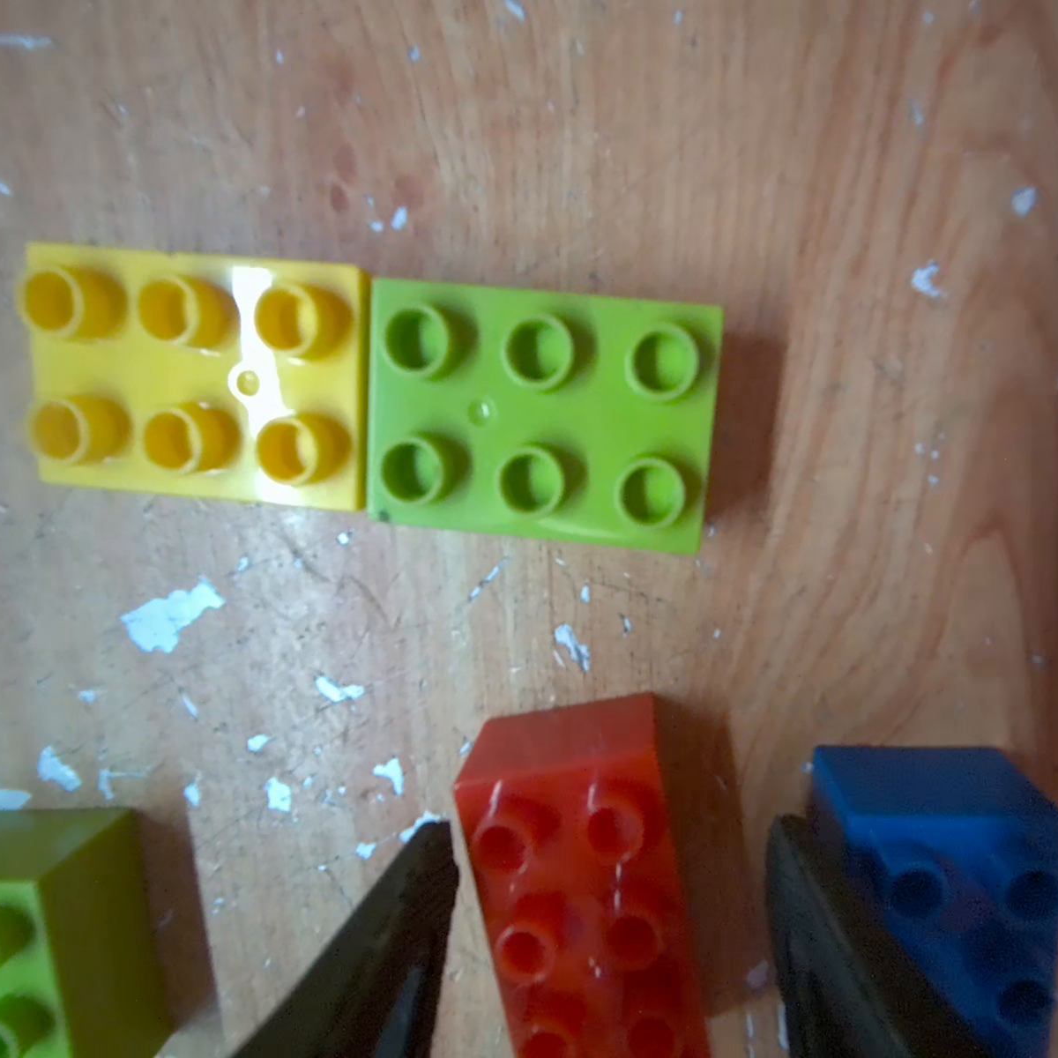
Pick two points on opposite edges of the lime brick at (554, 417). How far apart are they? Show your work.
Actual span ≈ 4.8 cm
Edges: (368, 401), (712, 431)
Apparent span = √((712 - 368)² + (431 - 401)²) = 345 px
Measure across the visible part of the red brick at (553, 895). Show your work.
Actual span ≈ 3.0 cm
Edges: (480, 907), (679, 875)
Apparent span = √((679 - 480)² + (907 - 875)²) = 202 px
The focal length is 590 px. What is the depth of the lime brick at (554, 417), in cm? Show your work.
Depth = focal length × actual span / apparent span = 590 × 4.8 / 345 = 8.2 cm
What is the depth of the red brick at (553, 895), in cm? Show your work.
Depth = focal length × actual span / apparent span = 590 × 3.0 / 202 = 8.8 cm
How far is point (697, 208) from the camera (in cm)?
9.5
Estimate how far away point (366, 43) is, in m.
0.094
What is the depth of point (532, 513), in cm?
8.1
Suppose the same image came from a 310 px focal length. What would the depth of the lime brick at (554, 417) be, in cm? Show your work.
Depth = focal length × actual span / apparent span = 310 × 4.8 / 345 = 4.3 cm
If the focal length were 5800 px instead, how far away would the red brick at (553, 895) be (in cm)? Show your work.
Depth = focal length × actual span / apparent span = 5800 × 3.0 / 202 = 86.1 cm
